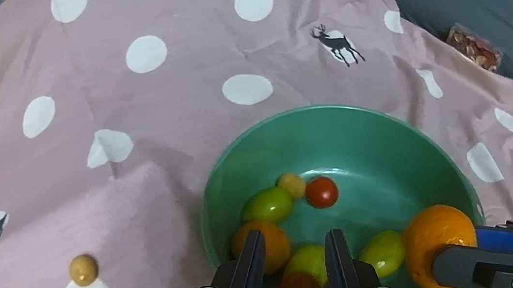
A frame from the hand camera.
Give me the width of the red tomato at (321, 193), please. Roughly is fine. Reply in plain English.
To fit around the red tomato at (321, 193), the fingers should spread 3 cm.
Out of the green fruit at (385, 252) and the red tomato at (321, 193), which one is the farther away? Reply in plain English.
Between the green fruit at (385, 252) and the red tomato at (321, 193), the object deeper in the scene is the red tomato.
